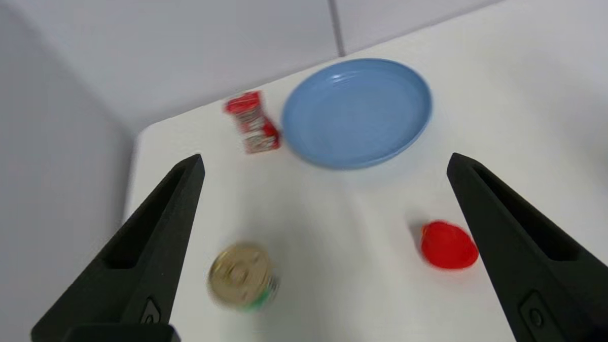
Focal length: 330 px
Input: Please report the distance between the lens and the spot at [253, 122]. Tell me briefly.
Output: 423 mm, roughly.
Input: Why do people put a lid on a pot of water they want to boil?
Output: A lid traps heat, so the water boils sooner.
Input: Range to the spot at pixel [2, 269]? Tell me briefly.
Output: Approximately 297 mm.
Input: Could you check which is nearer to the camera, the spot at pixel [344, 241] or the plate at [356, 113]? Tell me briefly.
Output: The spot at pixel [344, 241], by the look of it.
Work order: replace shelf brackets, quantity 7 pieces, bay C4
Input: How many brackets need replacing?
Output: 7 pieces
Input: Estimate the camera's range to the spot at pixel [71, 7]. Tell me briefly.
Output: About 434 mm from the camera.
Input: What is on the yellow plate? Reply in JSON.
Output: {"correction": "the plate is blue, not yellow", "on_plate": "nothing"}
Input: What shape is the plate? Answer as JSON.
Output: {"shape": "round"}
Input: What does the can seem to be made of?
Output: The can seems to be made of metal.
